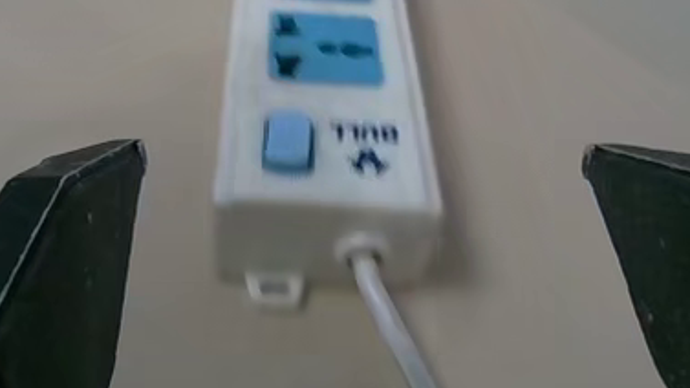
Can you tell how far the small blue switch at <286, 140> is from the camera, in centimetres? About 17.4 cm.
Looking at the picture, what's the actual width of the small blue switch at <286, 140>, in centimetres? About 1.2 cm.
